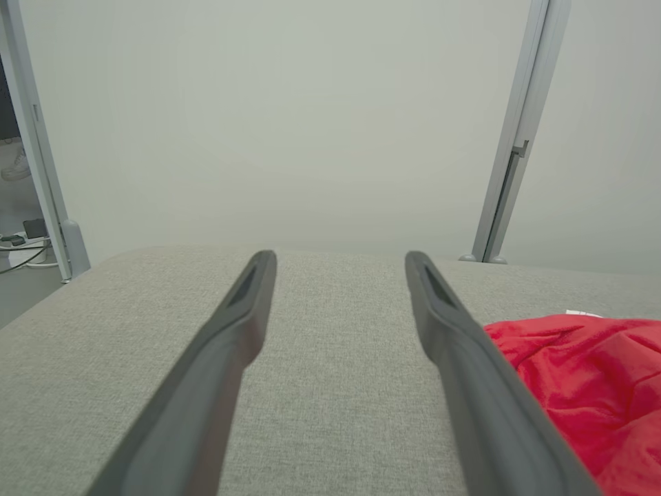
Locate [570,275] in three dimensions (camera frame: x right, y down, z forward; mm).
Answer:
(329, 39, 443)

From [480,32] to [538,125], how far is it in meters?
0.211

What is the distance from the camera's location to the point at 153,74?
68.2 centimetres

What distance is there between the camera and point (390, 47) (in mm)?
607

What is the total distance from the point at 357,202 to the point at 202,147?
0.355 metres

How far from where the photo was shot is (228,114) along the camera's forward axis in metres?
0.699

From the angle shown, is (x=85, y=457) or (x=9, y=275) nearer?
(x=85, y=457)

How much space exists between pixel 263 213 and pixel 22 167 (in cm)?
200.4

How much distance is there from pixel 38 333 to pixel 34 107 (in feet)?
2.296

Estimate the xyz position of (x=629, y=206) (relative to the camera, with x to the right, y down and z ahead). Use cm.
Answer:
(64.6, -9.0, 67.8)

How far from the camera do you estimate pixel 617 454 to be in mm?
176

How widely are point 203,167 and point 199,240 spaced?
181 millimetres

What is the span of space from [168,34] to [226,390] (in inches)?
30.75

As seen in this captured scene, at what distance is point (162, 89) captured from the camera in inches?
27.30

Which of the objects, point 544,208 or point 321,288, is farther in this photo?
point 544,208

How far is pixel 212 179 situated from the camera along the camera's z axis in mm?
766

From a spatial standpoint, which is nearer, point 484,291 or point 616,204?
point 484,291

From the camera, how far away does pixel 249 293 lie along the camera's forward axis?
8.6 centimetres

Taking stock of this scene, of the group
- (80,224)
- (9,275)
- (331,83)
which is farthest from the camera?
(9,275)

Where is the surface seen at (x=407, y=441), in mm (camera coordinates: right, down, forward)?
(51, 129, 224)

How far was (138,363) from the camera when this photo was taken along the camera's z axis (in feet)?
0.938

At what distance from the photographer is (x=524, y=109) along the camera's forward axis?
2.056 feet

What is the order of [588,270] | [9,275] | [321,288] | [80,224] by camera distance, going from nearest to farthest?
[321,288]
[588,270]
[80,224]
[9,275]
